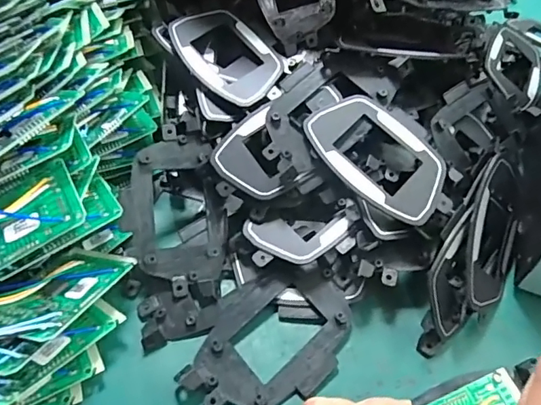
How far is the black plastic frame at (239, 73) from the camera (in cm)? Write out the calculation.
Endpoints: (177, 19), (262, 99)
Physical size: about 9.1 cm
Apparent size = sqrt((262 - 177)^2 + (99 - 19)^2) = 117 px
Focal length: about 490 px
Depth = focal length * physical size / apparent size = 490 * 9.1 / 117 = 38.1 cm
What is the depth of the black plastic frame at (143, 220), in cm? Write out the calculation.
Endpoints: (172, 140), (172, 279)
Physical size: about 9.4 cm
Apparent size = 279 - 140 = 139 px
Depth = focal length * physical size / apparent size = 490 * 9.4 / 139 = 33.1 cm
